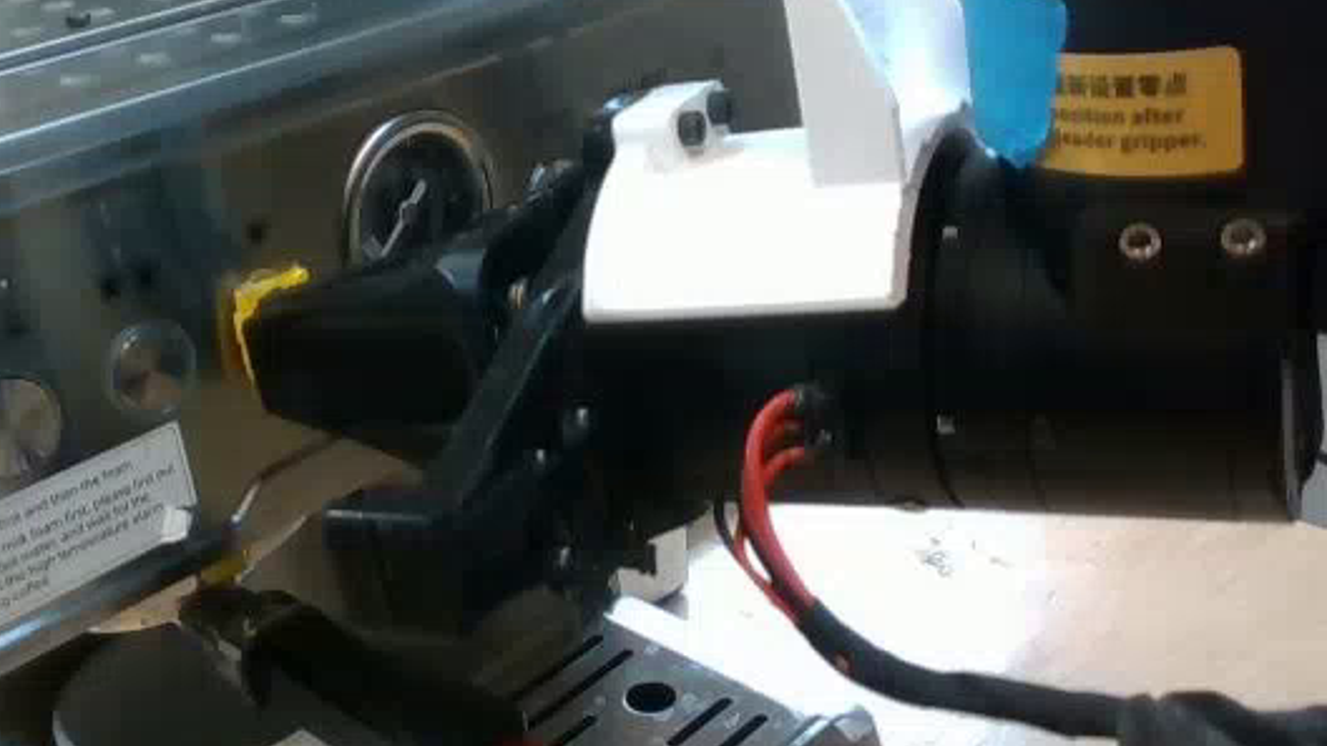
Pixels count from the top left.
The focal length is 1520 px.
### What is the distance between the camera and the yellow tag at pixel <1152, 111>, in inches? Don't use digits.
eight inches

### Along its longest axis, how long is the yellow tag at pixel <1152, 111>, in inches? Don't use digits.
one inch

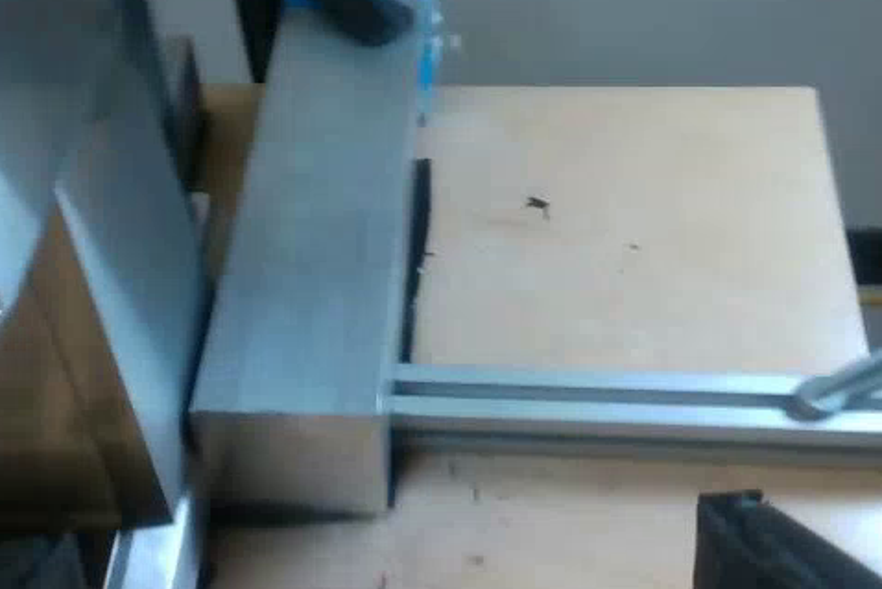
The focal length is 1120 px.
### What is the distance between the camera and the metal block at pixel <299, 349>, in inches? Don't use digits.
nineteen inches

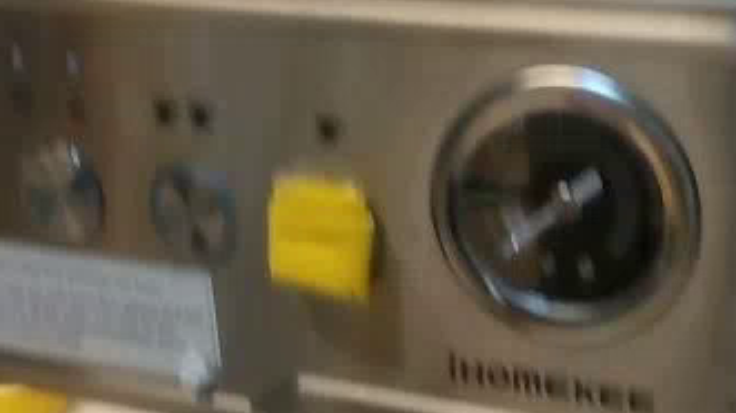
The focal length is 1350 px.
### What is the distance between the camera and the yellow button at pixel <319, 216>, in inches? Don't use digits.
ten inches

